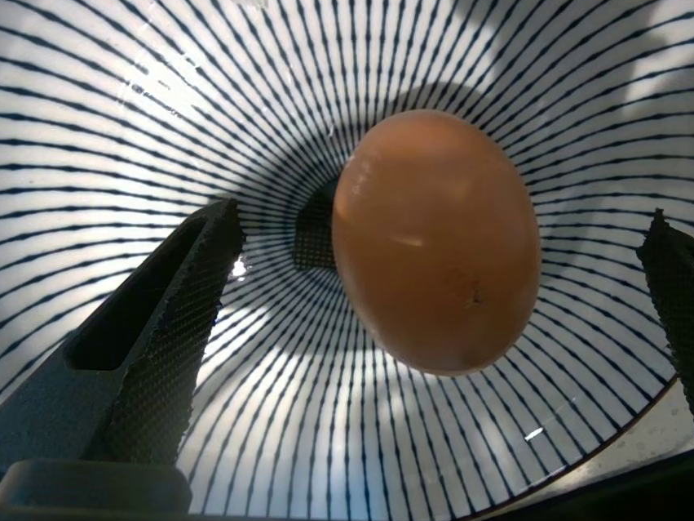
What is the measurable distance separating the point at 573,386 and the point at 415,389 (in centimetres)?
4.8

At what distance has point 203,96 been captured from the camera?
0.12m

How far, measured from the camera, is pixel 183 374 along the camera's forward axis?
0.322 feet

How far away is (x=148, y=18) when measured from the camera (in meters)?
0.11

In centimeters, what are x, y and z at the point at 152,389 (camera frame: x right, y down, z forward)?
(-3.1, 2.1, 8.6)

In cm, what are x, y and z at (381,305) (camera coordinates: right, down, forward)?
(0.7, 0.9, 10.5)

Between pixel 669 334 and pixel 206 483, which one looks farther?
pixel 206 483

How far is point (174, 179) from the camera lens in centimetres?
12.6

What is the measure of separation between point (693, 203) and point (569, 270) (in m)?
0.04

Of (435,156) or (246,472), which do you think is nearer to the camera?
(435,156)

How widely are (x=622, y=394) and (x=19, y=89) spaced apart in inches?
6.47

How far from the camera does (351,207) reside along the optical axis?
10.2 centimetres

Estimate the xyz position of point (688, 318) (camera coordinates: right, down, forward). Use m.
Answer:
(0.066, 0.011, 0.096)

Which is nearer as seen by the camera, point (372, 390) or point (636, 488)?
point (372, 390)

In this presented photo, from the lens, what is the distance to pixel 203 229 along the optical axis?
11.0cm

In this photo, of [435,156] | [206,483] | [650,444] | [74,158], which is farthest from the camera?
[650,444]

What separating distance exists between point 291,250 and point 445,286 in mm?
54

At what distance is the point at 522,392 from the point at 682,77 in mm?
97

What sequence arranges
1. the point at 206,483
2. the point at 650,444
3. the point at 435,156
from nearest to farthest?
the point at 435,156, the point at 206,483, the point at 650,444

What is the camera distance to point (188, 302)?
0.10 meters

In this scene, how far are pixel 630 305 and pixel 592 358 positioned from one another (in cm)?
2.0

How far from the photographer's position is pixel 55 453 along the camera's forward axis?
0.07m

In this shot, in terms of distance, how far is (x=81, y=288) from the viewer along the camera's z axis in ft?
0.43
